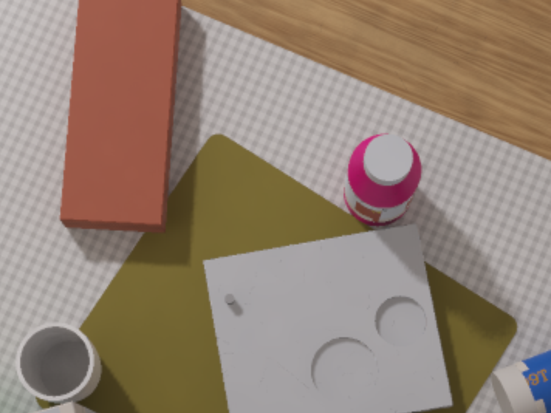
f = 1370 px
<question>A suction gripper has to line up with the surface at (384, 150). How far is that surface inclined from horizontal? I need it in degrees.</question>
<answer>0</answer>
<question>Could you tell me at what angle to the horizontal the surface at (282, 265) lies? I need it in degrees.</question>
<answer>0</answer>
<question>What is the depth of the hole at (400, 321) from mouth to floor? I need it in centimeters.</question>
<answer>0.5</answer>
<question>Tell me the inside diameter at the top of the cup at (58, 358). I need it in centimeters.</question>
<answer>4.5</answer>
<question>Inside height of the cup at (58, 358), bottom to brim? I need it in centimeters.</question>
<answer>5.9</answer>
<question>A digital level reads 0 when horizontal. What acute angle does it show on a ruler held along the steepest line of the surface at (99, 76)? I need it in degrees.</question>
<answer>0</answer>
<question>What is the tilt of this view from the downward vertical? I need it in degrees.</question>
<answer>12</answer>
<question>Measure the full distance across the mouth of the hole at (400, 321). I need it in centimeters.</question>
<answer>3.4</answer>
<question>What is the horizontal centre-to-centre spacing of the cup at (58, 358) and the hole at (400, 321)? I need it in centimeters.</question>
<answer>22.8</answer>
